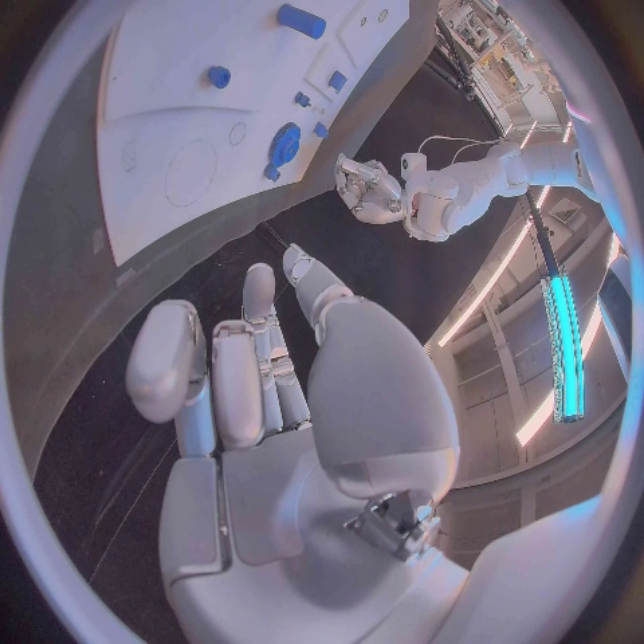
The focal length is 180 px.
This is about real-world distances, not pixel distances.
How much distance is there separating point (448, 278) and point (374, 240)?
1.861ft

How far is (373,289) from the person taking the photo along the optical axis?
1.06 meters

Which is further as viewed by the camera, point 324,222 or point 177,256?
point 324,222

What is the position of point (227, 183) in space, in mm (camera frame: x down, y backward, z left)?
(-144, -192, 114)

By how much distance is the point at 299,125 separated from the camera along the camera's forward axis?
0.733 feet

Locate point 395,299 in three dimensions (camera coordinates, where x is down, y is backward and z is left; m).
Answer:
(-0.112, -1.079, -0.504)

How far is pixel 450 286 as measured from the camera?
102.0cm

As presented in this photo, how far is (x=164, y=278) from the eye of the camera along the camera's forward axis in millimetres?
196

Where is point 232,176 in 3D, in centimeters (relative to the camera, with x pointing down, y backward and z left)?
(-15.2, -19.2, 10.8)

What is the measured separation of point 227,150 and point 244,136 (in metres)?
0.03

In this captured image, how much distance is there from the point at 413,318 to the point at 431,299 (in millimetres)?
159

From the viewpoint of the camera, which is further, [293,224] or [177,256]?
[293,224]

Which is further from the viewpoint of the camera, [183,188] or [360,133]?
[360,133]

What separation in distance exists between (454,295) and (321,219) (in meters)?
0.99

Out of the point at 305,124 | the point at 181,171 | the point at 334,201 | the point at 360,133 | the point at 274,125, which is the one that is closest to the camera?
the point at 181,171

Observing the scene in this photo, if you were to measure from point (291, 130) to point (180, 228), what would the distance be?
0.19m

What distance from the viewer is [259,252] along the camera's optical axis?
0.80 m

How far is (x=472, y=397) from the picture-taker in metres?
1.99

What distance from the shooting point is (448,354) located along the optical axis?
2.12 meters

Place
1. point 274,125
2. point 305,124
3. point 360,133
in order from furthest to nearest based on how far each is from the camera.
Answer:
point 360,133
point 305,124
point 274,125

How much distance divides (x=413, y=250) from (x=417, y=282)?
0.17 metres

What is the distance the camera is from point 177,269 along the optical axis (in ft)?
0.70

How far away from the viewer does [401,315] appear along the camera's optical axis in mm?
1097
